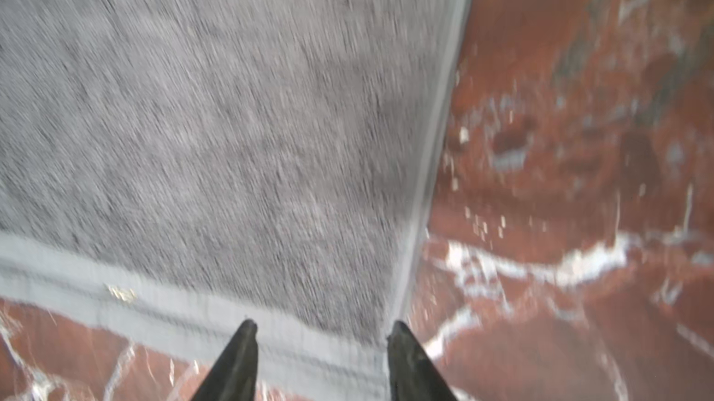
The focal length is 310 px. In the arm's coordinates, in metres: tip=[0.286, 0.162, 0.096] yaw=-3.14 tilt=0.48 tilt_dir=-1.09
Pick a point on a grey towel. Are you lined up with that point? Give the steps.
Grey towel: pixel (175, 70)
Going straight down, the gripper lands at: (352, 242)
Gap right in the image ≈ -0.100 m
Gap up in the image ≈ 0.093 m
Image right, in the arm's axes = (cos(yaw), sin(yaw)) = (cos(-3.14), sin(-3.14)) = (-1.000, -0.002)
Image up, in the arm's axes = (-sin(yaw), cos(yaw)) = (0.002, -1.000)
Move = gap right × image right + gap up × image up = -0.100 × (-1.000, -0.002) + 0.093 × (0.002, -1.000) = (0.100, -0.093) m
Goal = tip + move = (0.286, 0.162) + (0.100, -0.093) = (0.386, 0.069) m
Distance to move = √(0.100² + (-0.093)²) = 0.137 m
Lined up (within 0.02 m)? 0.137 ≥ 0.02, so no
